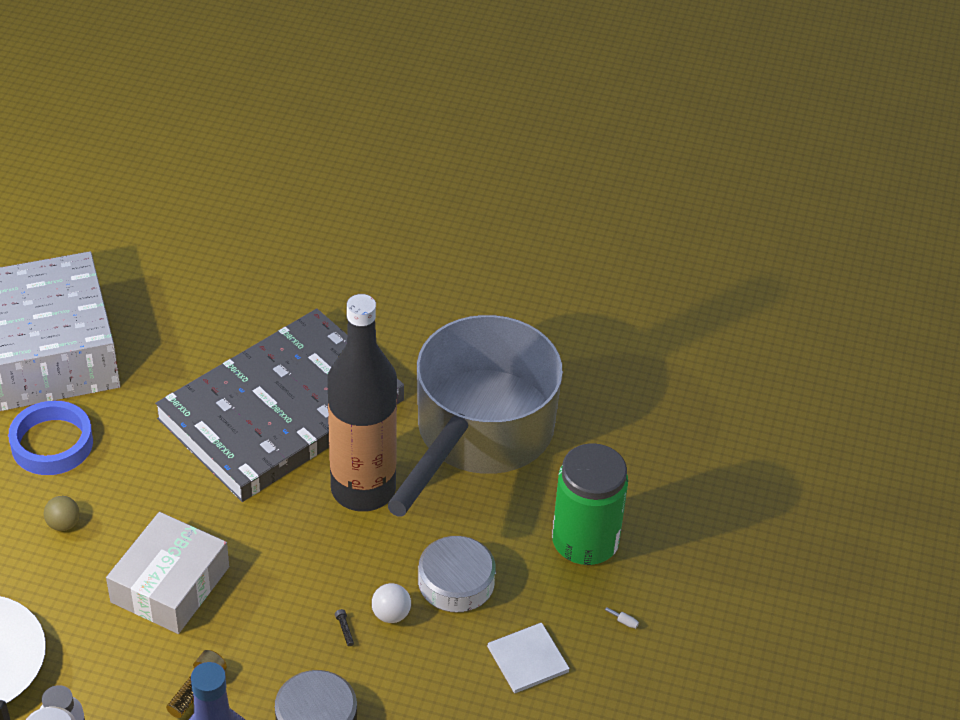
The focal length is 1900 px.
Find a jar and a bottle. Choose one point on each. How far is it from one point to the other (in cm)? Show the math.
Jar: at (590, 504), depth ≈ 205.9 cm
Bottle: at (362, 415), depth ≈ 206.1 cm
Gap across the image ≈ 26.6 cm
Depth gap = 206.1 - 205.9 = 0.2 cm
Distance = √(gap across the image² + depth gap²) = √(26.6² + 0.2²) = 26.6 cm
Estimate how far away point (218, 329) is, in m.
2.372
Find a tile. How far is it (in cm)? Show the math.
Location: (528, 657)
Edge pixels: (500, 668), (555, 646)
Size in pixels = √((555 - 500)² + (668 - 646)²) = 59 px
Physical size ≈ 6.6 cm
Depth = focal length · physical size / size in pixels = 1900 · 6.6 / 59 = 212.5 cm
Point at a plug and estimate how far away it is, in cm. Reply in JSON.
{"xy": [624, 618], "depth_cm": 208.4}
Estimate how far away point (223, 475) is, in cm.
219.7
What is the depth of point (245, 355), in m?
2.305
